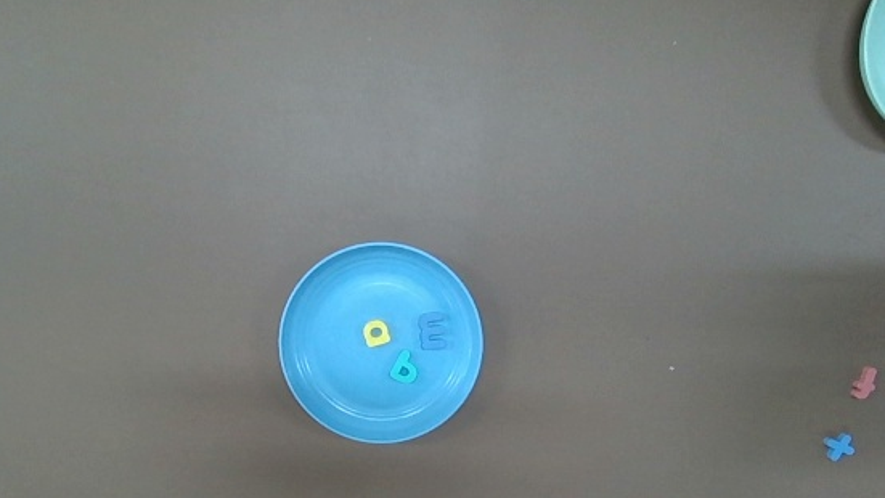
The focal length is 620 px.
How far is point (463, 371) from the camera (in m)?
0.61
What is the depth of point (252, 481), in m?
0.66
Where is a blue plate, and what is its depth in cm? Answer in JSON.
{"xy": [379, 334], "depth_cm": 61.7}
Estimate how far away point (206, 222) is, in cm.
61.1
